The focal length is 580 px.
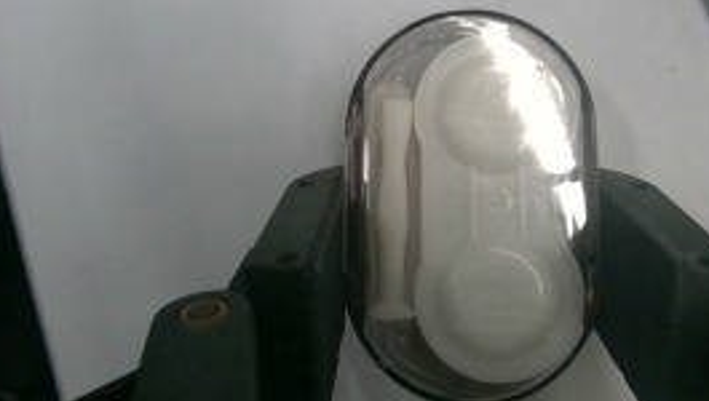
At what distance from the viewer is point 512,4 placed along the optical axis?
117mm

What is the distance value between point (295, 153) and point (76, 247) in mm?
49

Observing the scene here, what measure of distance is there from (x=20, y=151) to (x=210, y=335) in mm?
85

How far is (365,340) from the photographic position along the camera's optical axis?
0.081 m

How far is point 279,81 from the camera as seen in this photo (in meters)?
0.122

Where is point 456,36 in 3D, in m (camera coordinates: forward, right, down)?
(0.080, 0.014, -0.023)

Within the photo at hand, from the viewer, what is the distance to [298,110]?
0.397 ft

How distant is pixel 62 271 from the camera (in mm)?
124

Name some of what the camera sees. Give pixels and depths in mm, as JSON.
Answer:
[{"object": "case", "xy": [469, 204], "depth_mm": 78}]

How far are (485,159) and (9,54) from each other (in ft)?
0.353

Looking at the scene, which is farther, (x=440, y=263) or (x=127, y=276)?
(x=127, y=276)

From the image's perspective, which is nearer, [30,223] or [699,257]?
[699,257]

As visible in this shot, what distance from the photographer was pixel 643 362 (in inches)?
2.88

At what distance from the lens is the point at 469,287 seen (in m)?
0.076

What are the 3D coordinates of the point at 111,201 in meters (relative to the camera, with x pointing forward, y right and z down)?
(0.124, -0.049, 0.000)

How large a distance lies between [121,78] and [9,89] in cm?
2.4

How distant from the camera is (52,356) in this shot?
0.123 meters
